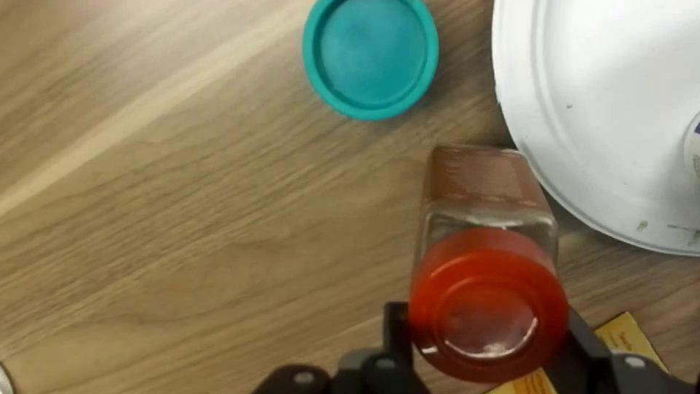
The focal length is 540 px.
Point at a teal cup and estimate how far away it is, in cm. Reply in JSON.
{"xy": [370, 55], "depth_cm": 20.4}
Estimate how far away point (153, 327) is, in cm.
33.0
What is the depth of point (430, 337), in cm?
15.0
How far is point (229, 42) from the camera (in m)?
0.253
